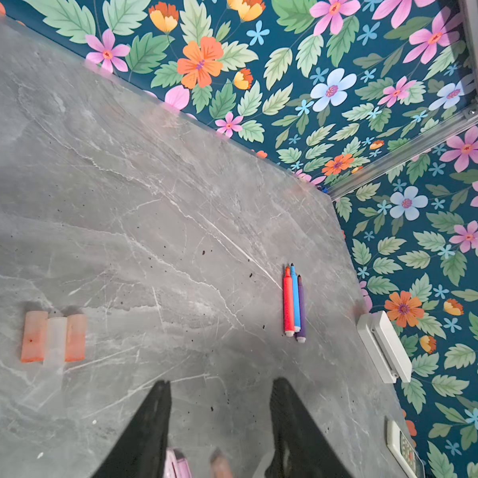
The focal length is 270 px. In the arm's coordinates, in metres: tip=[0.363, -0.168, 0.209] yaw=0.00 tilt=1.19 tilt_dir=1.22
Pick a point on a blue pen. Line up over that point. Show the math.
Blue pen: at (296, 292)
Spot straight below the gripper: (62, 420)
Offset right in the image ~ 0.322 m
Offset up in the image ~ 0.188 m
Image right, in the arm's axes = (cos(yaw), sin(yaw)) = (cos(0.00), sin(0.00)) = (1.000, 0.000)
Image up, in the arm's axes = (-sin(yaw), cos(yaw)) = (0.000, 1.000)
Move = offset right * image right + offset up * image up = 0.322 * (1.000, 0.000) + 0.188 * (0.000, 1.000) = (0.322, 0.188) m
Target = tip + move = (0.363, -0.168) + (0.322, 0.188) = (0.685, 0.020) m
Distance to move = sqrt(0.322**2 + 0.188**2) = 0.373 m
Lined up already (within 0.02 m)? 0.373 >= 0.02, so no
